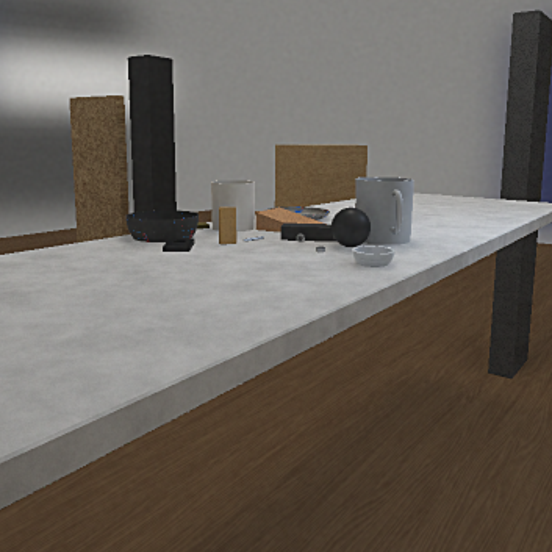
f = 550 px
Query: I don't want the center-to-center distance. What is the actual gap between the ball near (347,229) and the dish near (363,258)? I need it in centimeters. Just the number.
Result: 6.1
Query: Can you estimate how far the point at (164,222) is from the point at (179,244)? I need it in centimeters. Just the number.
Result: 6.8
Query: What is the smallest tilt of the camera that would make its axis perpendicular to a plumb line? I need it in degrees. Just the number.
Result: 14
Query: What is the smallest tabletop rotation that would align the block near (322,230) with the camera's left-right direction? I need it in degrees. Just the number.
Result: 9
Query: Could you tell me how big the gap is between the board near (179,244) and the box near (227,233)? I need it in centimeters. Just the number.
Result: 4.0
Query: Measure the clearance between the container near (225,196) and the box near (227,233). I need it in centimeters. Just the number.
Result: 10.7
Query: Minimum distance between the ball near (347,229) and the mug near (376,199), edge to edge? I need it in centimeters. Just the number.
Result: 1.1
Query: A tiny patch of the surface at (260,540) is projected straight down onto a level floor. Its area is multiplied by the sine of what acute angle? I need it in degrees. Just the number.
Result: 90
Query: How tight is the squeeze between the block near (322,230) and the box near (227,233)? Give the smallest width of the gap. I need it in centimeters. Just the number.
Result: 7.8
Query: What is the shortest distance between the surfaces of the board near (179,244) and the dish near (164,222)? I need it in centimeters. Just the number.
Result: 1.0
